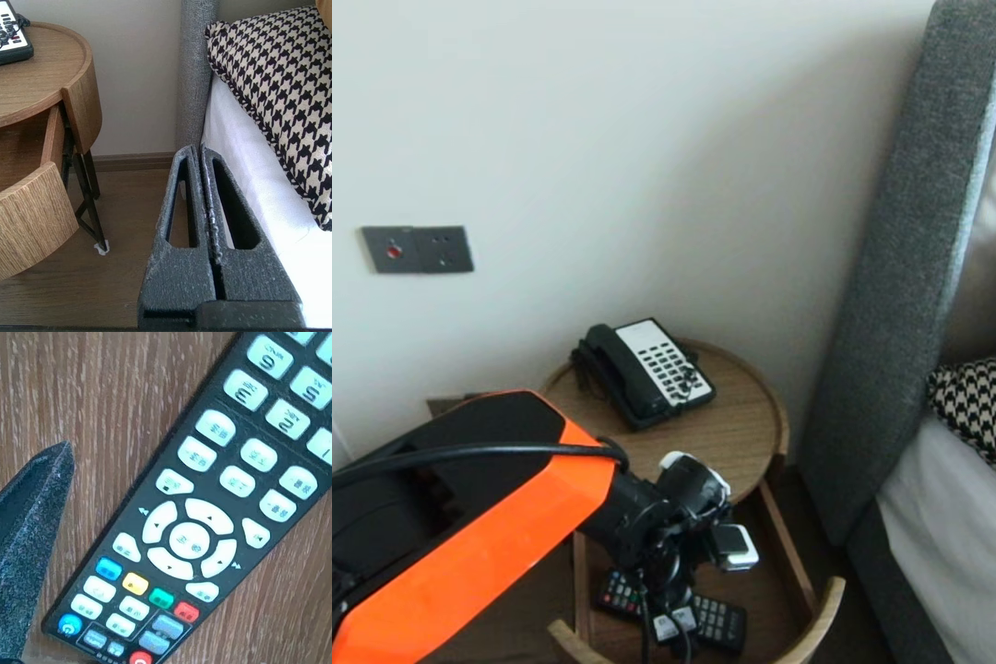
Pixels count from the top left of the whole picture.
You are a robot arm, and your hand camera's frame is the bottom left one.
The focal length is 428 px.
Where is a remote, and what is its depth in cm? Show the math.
Pixel: (283, 430)
Opposite edges: (208, 375), (328, 488)
Size in the image = sqrt((328 - 208)^2 + (488 - 375)^2) = 165 px
Actual size ≈ 4.7 cm
Distance = focal length * actual size / size in the image = 428 * 4.7 / 165 = 12.2 cm
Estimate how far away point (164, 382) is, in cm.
13.6
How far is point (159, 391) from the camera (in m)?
0.138
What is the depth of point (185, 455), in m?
0.123
